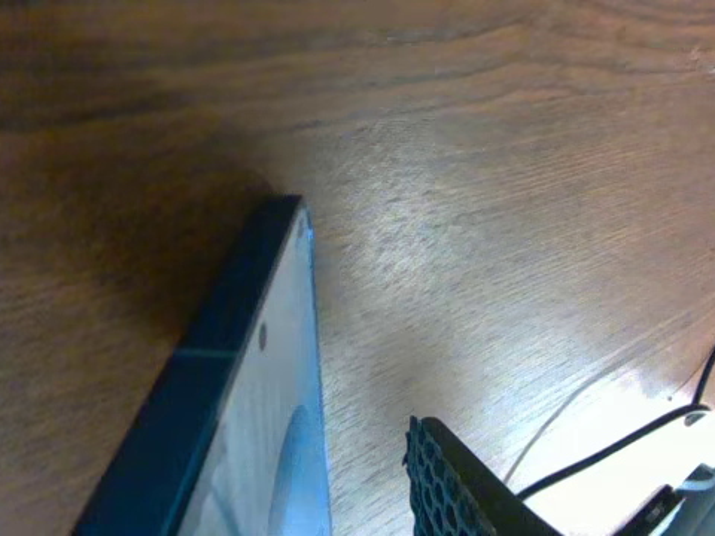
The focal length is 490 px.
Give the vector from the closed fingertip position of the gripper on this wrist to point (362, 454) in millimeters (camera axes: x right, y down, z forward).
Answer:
(6, 24, 55)

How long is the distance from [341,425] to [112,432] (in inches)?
2.49

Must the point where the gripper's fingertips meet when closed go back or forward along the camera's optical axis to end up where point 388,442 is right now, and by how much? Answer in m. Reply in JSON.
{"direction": "forward", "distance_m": 0.061}

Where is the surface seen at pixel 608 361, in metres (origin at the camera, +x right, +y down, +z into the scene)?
(0.128, 0.048, 0.250)

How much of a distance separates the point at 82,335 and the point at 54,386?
1.1 cm

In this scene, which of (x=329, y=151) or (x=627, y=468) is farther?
(x=627, y=468)

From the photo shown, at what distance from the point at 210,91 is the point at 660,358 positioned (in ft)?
1.073

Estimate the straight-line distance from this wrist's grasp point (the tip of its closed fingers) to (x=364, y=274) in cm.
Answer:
3.9

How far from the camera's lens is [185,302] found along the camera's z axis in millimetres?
91

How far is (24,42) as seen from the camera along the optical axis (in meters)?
0.060

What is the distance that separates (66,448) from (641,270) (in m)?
0.229

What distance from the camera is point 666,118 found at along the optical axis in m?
0.174

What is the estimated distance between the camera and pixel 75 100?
0.066m

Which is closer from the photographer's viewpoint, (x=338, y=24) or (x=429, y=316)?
(x=338, y=24)

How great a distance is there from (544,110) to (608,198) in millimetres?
61

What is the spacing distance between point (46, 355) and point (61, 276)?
0.015m

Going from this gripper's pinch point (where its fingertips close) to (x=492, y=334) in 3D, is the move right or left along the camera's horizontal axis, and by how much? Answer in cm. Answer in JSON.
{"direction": "right", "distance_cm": 5.0}

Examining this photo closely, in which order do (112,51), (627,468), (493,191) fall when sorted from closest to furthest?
(112,51) < (493,191) < (627,468)

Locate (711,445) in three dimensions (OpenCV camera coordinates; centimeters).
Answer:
(48.7, 24.5, 67.6)

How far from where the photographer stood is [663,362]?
0.315 m

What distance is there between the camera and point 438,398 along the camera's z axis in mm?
163

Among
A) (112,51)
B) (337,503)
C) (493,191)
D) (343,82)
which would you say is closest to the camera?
(112,51)

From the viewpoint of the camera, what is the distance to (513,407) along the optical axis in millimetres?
203

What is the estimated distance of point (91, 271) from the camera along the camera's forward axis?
78 mm

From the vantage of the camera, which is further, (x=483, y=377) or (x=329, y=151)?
(x=483, y=377)

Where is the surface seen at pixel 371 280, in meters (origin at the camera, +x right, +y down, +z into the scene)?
(0.003, 0.003, 0.119)

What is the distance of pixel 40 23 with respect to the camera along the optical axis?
61mm
